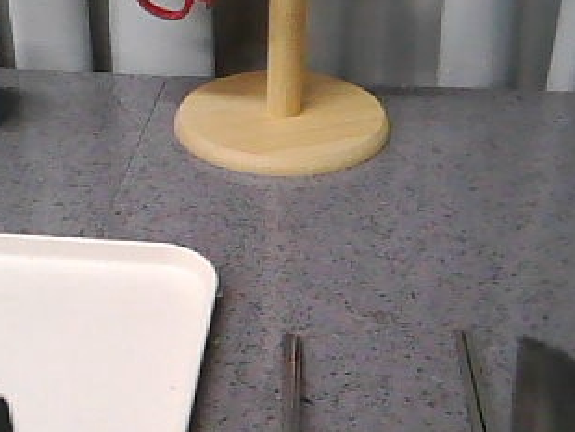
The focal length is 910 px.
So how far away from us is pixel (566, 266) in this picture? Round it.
about 20 in
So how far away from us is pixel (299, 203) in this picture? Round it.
about 22 in
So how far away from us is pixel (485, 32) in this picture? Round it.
about 27 in
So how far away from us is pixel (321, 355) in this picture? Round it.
about 17 in
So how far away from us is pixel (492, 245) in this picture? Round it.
about 20 in
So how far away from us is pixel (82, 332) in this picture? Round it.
about 17 in
